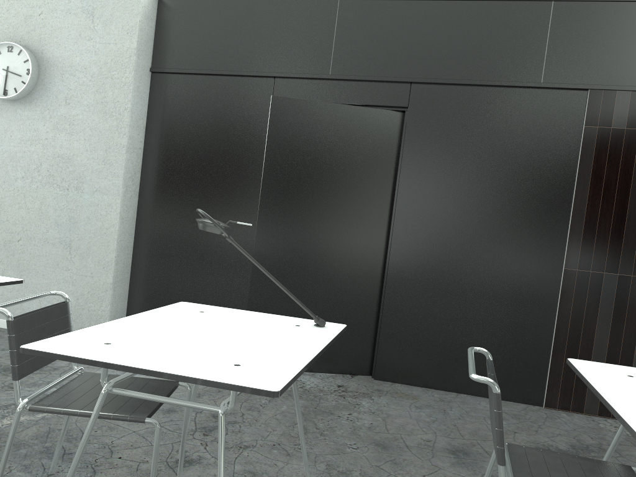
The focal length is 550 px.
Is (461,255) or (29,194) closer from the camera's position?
(461,255)

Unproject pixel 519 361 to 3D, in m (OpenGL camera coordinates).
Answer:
(1.28, -0.78, -3.50)

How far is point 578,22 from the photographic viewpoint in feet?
11.1

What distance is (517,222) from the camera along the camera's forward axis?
11.4 ft

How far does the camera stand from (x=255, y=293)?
363 cm

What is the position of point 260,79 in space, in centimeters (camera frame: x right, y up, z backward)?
(-40, 111, -386)

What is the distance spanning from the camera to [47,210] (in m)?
3.99

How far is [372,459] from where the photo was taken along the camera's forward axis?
2.49m

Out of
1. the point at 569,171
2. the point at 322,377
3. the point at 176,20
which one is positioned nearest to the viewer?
the point at 569,171

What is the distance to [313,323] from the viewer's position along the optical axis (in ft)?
6.81

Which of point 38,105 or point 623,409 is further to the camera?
point 38,105

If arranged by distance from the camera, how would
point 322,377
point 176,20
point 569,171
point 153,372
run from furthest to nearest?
point 176,20 → point 322,377 → point 569,171 → point 153,372

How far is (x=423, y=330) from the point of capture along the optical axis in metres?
3.62

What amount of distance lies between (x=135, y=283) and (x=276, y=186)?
4.46 ft

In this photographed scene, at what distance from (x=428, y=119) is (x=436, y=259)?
3.01 ft

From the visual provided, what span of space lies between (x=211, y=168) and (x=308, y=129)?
31.3 inches

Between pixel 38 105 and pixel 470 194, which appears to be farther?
pixel 38 105

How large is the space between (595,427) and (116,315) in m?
3.22

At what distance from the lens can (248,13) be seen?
388 cm

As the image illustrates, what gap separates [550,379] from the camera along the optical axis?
344cm

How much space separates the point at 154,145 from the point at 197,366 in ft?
9.72

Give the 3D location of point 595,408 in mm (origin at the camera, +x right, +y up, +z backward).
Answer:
(1712, -1050, -3393)

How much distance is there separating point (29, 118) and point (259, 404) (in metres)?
2.71
